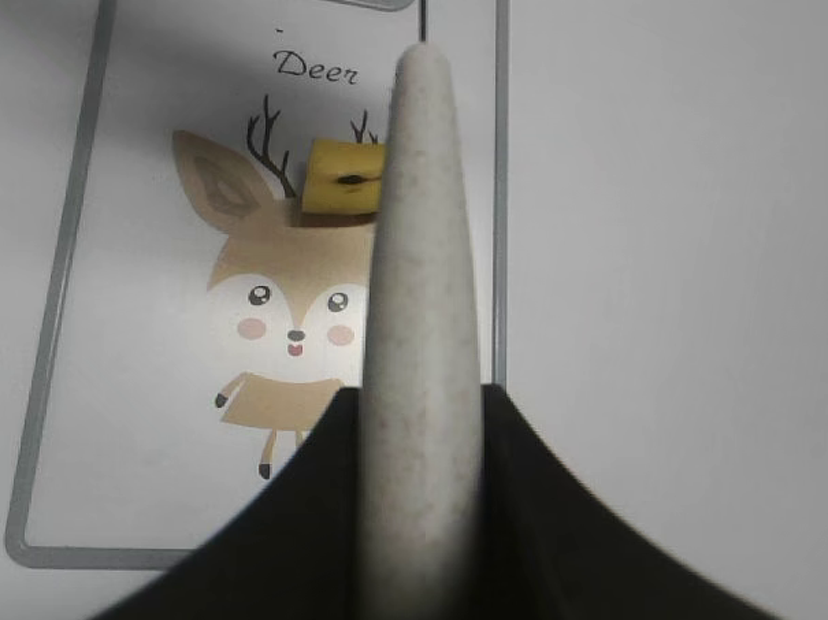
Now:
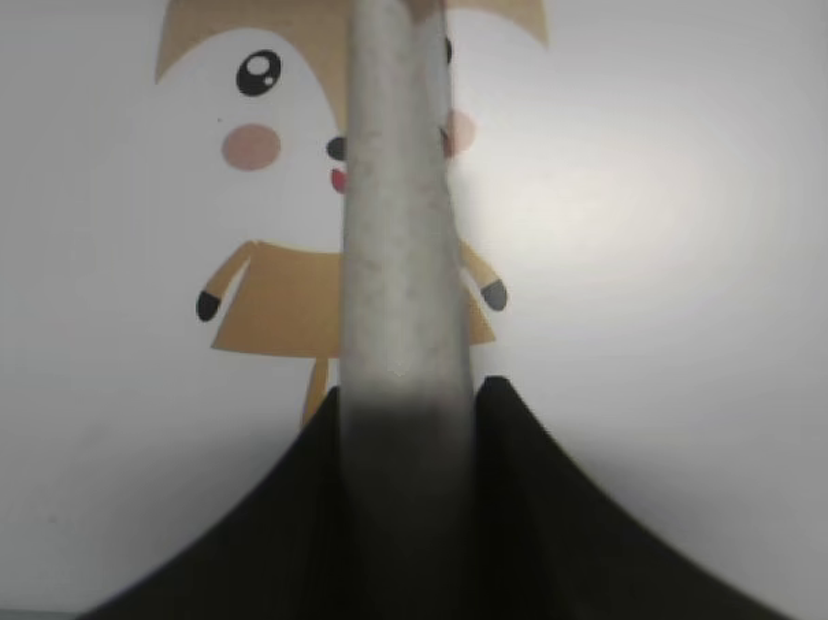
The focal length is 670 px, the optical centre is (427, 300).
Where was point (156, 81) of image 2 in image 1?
[207, 292]
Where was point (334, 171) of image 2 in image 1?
[290, 345]
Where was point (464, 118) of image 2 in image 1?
[348, 330]
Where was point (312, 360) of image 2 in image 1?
[271, 431]
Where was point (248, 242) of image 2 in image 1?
[244, 372]
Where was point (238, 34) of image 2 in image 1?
[251, 276]
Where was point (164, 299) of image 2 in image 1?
[198, 395]
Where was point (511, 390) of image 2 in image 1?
on the gripper
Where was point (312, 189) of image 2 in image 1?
[279, 352]
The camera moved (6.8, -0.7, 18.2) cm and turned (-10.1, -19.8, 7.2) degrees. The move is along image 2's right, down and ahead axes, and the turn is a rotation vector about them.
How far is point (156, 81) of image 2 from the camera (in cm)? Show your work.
Same point in image 1: (207, 292)
Lens distortion: small
Corrected for the turn = (207, 292) rotated by (10.1, 19.8, -7.2) degrees = (438, 188)
Shift in x = 438 - 156 = 282 px
Pixels from centre = 438 - 427 = 11 px
Depth = (focal length * move right - pixels from centre * move ahead) / shift = (670 * 6.8 - 11 * 18.2) / 282 = (4556 - 200.2) / 282 = 4355.8 / 282 = 15.4 cm
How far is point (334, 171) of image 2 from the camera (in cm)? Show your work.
Same point in image 1: (290, 345)
Lens distortion: small
Corrected for the turn = (290, 345) rotated by (10.1, 19.8, -7.2) degrees = (523, 228)
Shift in x = 523 - 334 = 189 px
Pixels from centre = 523 - 427 = 96 px
Depth = (focal length * move right - pixels from centre * move ahead) / shift = (670 * 6.8 - 96 * 18.2) / 189 = (4556 - 1747.2) / 189 = 2808.8 / 189 = 14.9 cm
